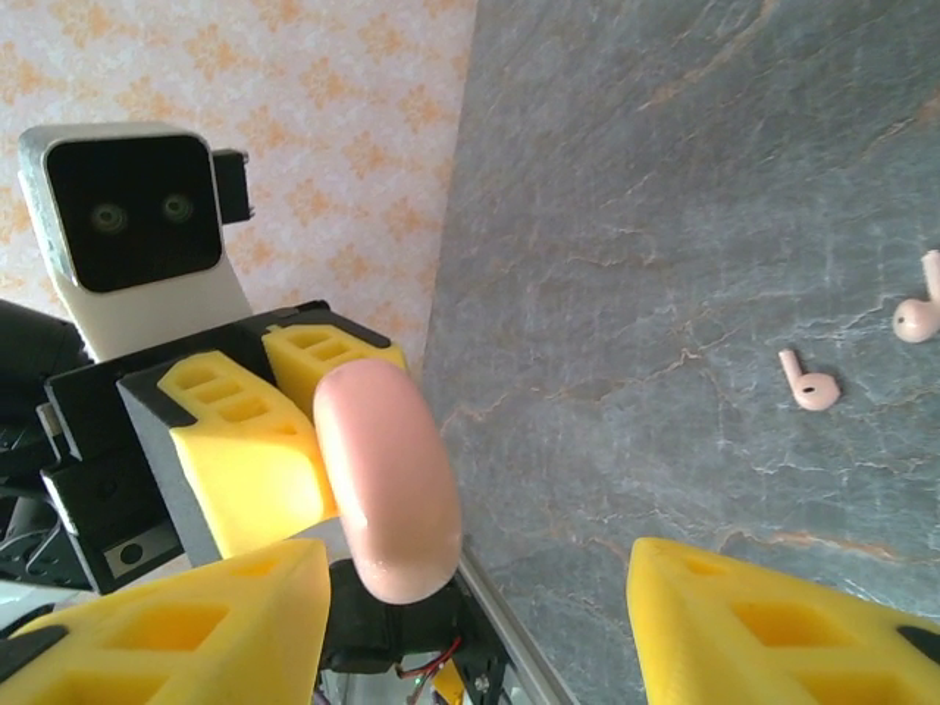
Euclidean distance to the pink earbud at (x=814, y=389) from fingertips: 201 millimeters
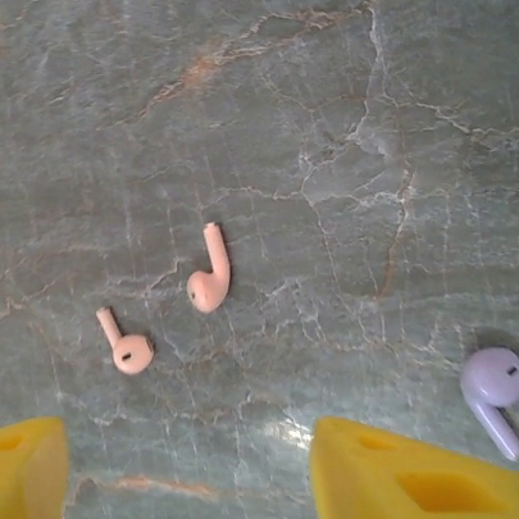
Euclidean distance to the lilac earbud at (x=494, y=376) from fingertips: 95 millimeters
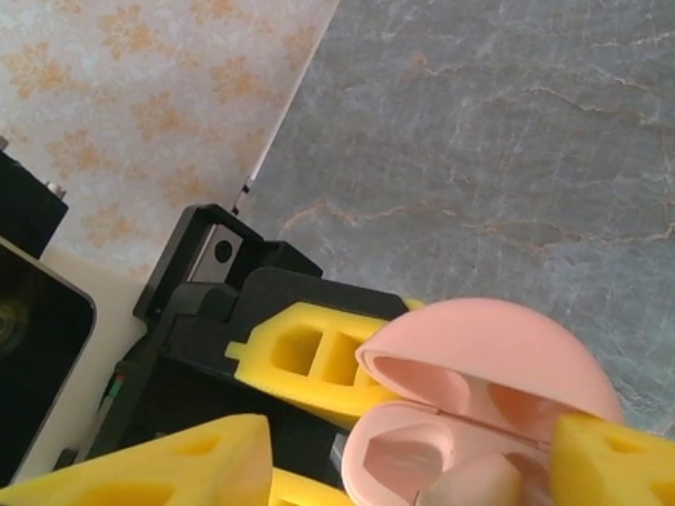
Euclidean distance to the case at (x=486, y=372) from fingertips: 16 millimeters
